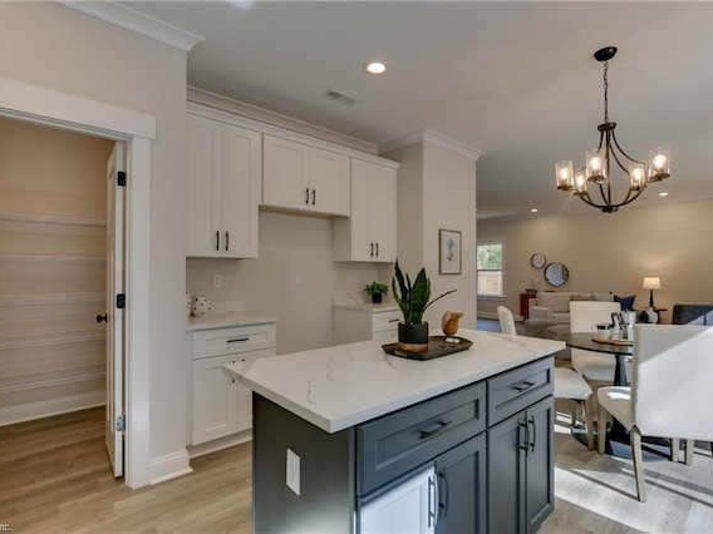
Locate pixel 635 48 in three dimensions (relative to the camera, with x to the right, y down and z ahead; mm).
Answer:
(1769, -1386, 2359)

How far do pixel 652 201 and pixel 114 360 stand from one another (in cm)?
909

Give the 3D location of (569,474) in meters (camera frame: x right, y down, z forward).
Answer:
(1.37, 1.34, 2.41)

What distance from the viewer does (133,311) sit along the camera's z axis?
225cm

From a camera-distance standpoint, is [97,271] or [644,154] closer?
[97,271]

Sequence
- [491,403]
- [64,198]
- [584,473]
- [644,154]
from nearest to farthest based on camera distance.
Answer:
[491,403] < [584,473] < [64,198] < [644,154]

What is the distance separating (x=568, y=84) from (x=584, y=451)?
2.73 meters

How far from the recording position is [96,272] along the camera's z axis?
12.2ft

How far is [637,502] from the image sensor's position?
2105 mm

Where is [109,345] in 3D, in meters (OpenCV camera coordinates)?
(-1.59, 0.51, 2.51)

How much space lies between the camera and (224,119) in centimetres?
291

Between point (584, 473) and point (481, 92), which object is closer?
point (584, 473)

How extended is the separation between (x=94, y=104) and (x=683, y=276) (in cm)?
930

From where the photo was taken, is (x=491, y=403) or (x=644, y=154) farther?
(x=644, y=154)

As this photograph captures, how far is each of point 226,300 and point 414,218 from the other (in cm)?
206

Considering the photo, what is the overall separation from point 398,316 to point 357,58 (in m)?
2.35

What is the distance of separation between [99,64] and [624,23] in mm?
2967

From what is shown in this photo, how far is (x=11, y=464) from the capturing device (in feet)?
8.35

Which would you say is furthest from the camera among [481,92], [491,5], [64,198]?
[64,198]

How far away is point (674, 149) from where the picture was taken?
439 centimetres

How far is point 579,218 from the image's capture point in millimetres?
8589

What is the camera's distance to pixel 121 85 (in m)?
2.22

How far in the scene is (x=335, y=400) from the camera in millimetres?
1129
